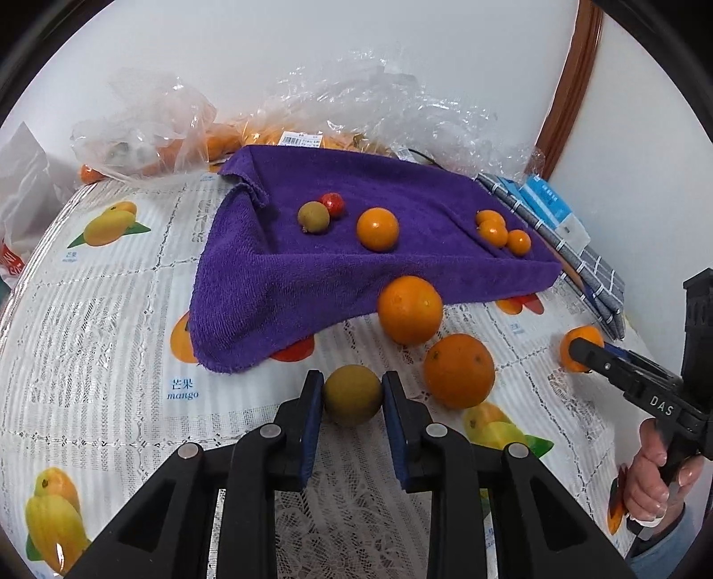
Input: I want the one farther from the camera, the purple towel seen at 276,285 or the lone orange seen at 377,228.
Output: The lone orange.
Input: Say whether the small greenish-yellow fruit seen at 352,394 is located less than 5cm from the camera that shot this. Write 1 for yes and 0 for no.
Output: 0
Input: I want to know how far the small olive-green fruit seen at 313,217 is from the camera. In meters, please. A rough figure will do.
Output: 0.20m.
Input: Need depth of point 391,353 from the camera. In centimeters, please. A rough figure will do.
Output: 16cm.
